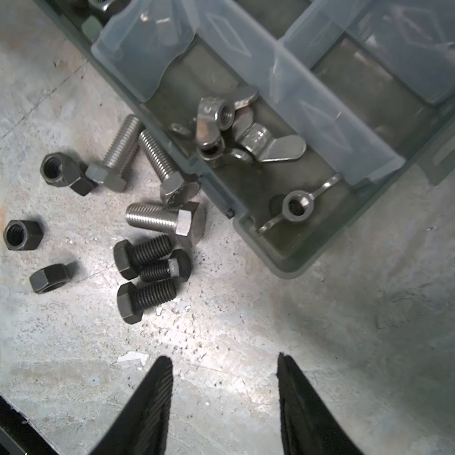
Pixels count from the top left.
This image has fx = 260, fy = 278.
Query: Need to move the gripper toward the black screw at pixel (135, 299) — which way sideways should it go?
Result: Left.
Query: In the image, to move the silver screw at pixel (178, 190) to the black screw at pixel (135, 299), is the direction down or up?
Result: Down.
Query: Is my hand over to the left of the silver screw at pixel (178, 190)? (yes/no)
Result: No.
